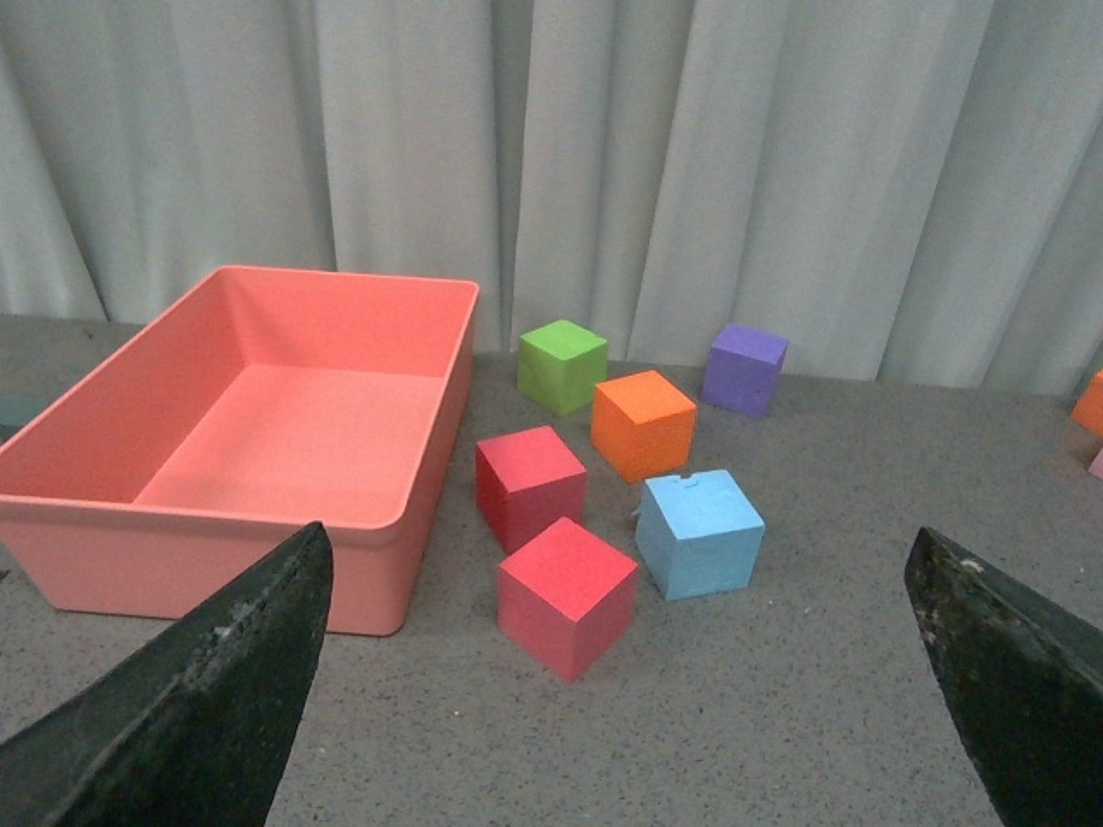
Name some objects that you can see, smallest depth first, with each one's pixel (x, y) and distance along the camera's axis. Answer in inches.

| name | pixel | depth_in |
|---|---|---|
| pink cube | [566, 595] | 15.0 |
| light blue cube | [697, 534] | 17.0 |
| pink cube | [529, 479] | 18.2 |
| orange cube | [643, 426] | 20.9 |
| green cube | [560, 362] | 24.2 |
| pink plastic bin | [264, 404] | 24.7 |
| purple cube | [743, 367] | 24.8 |
| orange cube | [1088, 410] | 26.5 |

